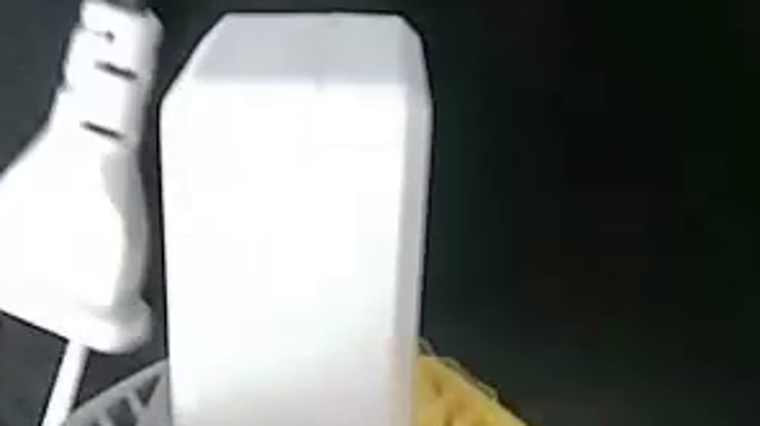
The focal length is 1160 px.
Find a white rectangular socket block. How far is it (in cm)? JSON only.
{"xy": [296, 116], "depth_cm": 9.4}
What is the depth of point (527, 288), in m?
0.138
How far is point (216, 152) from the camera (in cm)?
9.6
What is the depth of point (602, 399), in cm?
13.7
